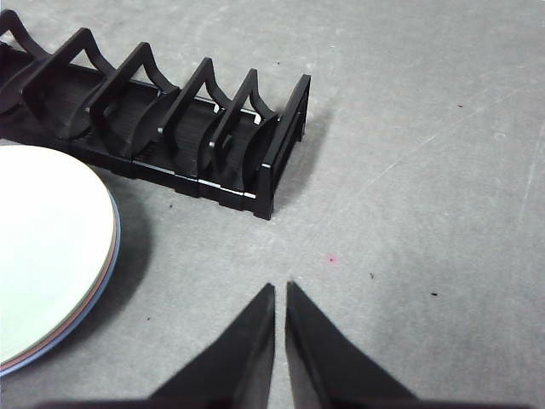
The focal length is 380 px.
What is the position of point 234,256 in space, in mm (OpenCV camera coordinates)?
(-40, 47, 340)

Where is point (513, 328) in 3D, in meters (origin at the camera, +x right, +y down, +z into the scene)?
(0.191, 0.102, 0.314)

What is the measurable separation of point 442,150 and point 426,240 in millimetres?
118

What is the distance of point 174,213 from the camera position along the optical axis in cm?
36.2

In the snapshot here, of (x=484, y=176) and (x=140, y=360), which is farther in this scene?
(x=484, y=176)

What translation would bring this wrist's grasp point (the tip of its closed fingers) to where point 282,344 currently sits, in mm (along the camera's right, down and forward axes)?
(1, 81, 177)

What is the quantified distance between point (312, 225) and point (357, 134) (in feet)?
0.426

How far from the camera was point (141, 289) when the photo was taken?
32.1 centimetres

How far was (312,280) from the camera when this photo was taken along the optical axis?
330 mm

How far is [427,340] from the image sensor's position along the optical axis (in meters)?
0.306

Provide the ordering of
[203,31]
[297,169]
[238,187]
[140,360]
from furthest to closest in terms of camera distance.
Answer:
[203,31], [297,169], [238,187], [140,360]

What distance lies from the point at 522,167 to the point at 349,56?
24.3 cm

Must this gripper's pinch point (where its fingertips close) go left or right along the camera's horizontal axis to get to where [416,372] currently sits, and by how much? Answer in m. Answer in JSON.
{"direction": "right", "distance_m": 0.103}

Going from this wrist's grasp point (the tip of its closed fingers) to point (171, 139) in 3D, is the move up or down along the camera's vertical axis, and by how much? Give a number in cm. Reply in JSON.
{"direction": "up", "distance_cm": 8.5}

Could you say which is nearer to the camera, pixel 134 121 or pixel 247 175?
pixel 247 175

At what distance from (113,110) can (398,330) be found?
0.348 metres

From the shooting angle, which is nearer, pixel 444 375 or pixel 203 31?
pixel 444 375

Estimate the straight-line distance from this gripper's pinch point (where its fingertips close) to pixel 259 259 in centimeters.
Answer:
21.8

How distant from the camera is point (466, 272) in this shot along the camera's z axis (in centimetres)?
34.0

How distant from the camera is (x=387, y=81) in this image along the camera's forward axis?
1.560 ft

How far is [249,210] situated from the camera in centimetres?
36.4

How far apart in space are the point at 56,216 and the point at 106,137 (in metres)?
0.084

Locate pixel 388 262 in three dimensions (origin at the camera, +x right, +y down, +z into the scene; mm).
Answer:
(97, 53, 342)

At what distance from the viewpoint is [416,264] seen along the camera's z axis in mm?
342

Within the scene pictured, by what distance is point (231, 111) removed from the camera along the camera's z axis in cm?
32.8

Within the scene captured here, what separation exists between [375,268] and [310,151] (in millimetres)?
144

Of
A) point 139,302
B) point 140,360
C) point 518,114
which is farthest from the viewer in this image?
point 518,114
